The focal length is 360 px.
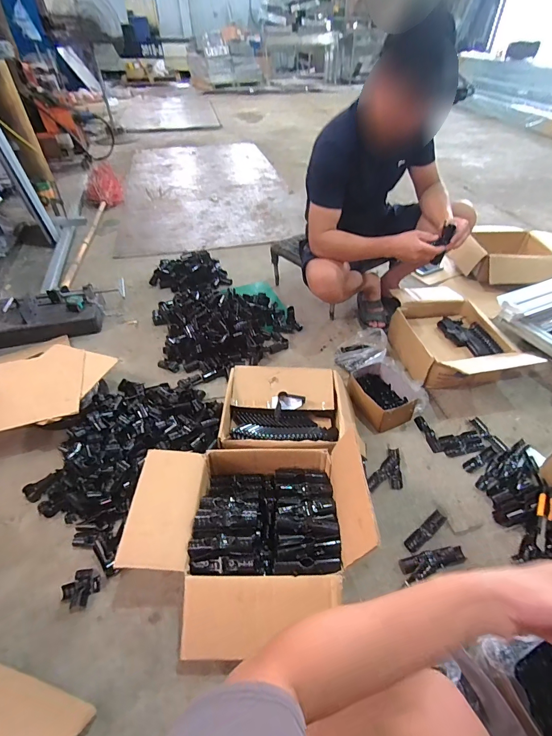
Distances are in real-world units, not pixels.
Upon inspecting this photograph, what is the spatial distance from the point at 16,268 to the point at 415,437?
1986mm

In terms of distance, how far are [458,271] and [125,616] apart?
1869 mm

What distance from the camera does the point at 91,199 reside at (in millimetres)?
2336

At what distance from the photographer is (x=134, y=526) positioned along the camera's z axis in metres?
0.71

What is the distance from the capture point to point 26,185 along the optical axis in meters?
1.78

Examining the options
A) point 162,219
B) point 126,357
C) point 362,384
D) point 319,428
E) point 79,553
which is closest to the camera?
point 79,553

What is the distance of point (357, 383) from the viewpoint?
1125 millimetres

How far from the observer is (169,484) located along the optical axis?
0.78 m

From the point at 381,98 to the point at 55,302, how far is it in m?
1.34

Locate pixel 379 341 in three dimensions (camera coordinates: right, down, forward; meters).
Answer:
(0.388, -0.096, 1.338)

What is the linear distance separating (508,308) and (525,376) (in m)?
0.25

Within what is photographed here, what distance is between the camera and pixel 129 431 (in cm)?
100.8

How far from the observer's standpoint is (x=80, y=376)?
110.5 cm

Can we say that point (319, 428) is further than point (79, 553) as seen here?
Yes

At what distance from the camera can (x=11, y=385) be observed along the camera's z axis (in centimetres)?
107.5

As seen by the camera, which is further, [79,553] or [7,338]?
[7,338]

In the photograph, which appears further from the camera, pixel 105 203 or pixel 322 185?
pixel 105 203

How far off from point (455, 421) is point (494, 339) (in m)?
0.37

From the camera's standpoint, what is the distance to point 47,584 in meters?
0.78

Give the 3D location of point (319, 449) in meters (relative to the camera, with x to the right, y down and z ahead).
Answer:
(0.111, 0.205, 0.887)

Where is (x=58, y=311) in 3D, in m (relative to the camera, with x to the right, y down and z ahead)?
(-0.852, -0.219, 1.425)

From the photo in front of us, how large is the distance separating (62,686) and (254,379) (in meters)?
0.78

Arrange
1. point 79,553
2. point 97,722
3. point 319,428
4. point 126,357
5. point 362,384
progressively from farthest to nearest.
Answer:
1. point 126,357
2. point 362,384
3. point 319,428
4. point 79,553
5. point 97,722
